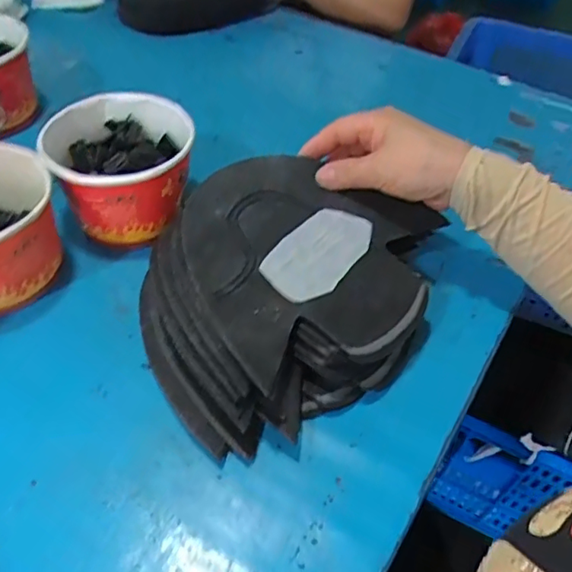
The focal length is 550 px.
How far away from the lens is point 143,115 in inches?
19.18

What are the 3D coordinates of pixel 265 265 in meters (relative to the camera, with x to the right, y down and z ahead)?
(-0.014, -0.015, 0.396)

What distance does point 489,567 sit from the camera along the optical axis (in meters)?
0.23

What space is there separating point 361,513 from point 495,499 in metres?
0.75

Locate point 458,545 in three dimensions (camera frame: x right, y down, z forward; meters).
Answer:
(0.140, 0.210, 0.449)

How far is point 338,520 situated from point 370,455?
49 mm

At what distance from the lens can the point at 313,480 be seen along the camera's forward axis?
35.7 cm

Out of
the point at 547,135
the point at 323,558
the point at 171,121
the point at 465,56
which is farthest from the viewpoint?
the point at 465,56

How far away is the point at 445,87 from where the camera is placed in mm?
733

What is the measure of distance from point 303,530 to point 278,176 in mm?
253

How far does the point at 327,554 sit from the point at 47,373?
0.23 meters

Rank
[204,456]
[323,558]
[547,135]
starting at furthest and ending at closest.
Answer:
1. [547,135]
2. [204,456]
3. [323,558]

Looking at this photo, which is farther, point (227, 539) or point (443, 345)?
point (443, 345)

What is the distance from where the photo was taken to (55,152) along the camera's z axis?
0.47 meters

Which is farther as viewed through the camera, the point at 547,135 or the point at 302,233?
the point at 547,135

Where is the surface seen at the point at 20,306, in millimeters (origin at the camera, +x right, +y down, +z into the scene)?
(-208, 16, 435)

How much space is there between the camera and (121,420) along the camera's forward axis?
37.7cm

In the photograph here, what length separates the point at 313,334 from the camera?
14.66 inches

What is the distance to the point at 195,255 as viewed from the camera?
0.39 meters

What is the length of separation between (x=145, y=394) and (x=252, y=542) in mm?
125

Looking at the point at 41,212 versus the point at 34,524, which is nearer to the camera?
the point at 34,524

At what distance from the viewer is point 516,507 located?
0.96m

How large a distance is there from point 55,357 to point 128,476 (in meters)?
0.11
